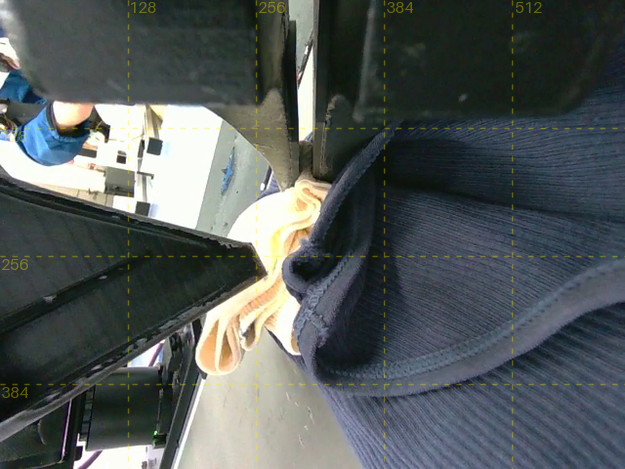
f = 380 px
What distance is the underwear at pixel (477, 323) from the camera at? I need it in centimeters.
approx. 7.8 cm
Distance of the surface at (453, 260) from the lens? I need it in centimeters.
approx. 8.7 cm
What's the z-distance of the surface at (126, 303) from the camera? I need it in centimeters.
approx. 10.8 cm
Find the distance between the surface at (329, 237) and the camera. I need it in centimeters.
approx. 10.9 cm
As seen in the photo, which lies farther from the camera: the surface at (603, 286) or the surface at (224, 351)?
the surface at (224, 351)
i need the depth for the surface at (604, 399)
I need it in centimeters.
approx. 6.4 cm
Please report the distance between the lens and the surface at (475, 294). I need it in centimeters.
approx. 8.0 cm
